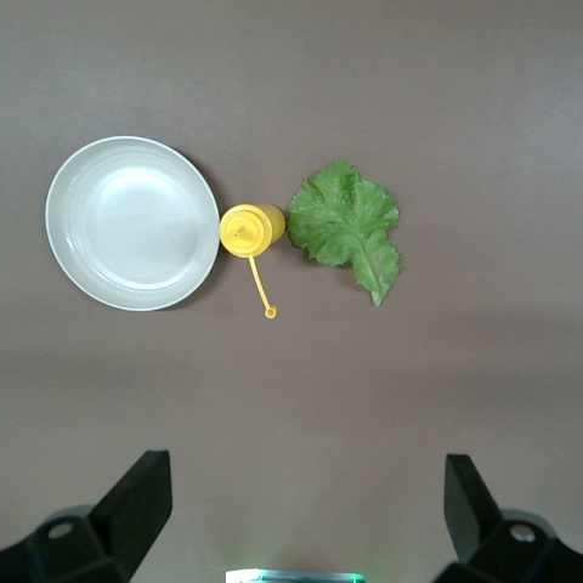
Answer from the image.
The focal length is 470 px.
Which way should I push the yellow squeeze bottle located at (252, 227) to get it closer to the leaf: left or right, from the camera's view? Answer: Right.
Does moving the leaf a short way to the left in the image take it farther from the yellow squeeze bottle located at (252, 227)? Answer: No.
